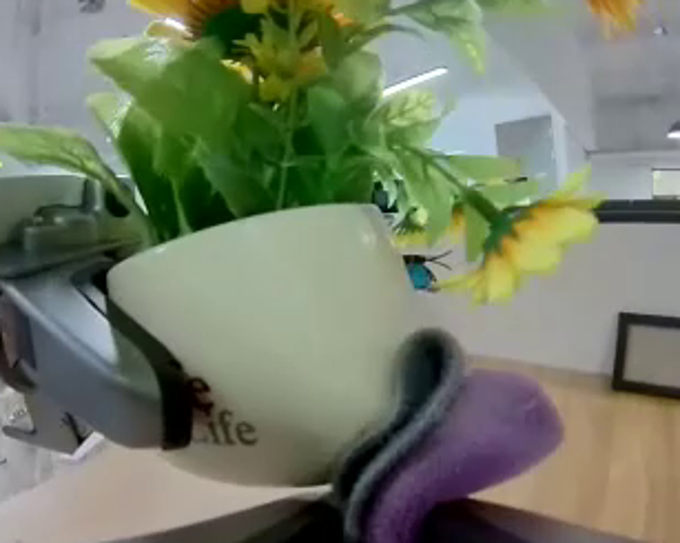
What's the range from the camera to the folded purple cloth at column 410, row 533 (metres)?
0.073 m
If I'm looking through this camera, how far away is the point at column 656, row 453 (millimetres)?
228 mm
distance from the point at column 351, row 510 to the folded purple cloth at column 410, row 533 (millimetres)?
18 mm
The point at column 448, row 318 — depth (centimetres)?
59.4 cm
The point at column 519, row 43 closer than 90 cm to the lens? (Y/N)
N
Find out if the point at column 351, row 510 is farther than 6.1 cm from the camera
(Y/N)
Y
